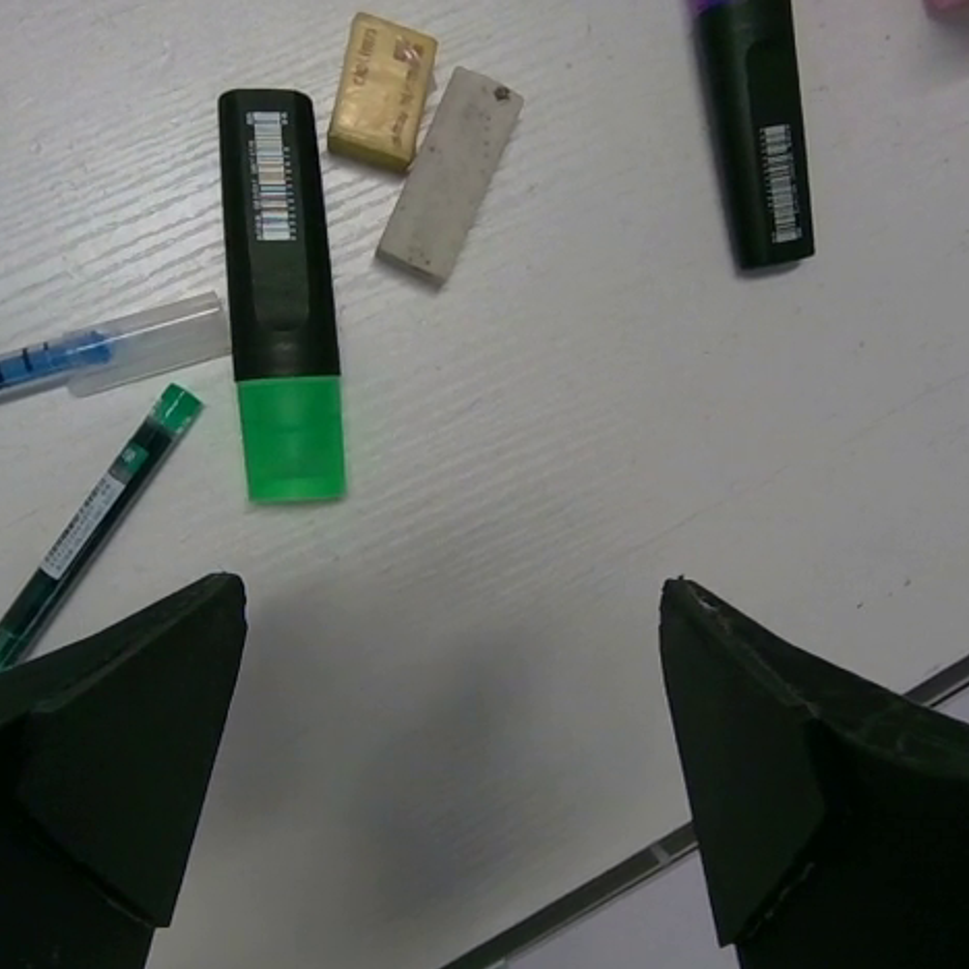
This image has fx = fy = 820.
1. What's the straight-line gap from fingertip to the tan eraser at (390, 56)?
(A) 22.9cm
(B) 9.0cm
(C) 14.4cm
(C) 14.4cm
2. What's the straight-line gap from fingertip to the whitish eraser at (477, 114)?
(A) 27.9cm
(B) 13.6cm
(B) 13.6cm
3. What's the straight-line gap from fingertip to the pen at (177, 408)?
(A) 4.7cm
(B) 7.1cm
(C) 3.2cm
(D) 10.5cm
(D) 10.5cm
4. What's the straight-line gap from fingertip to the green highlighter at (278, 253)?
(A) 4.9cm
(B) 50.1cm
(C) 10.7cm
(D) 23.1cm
(C) 10.7cm
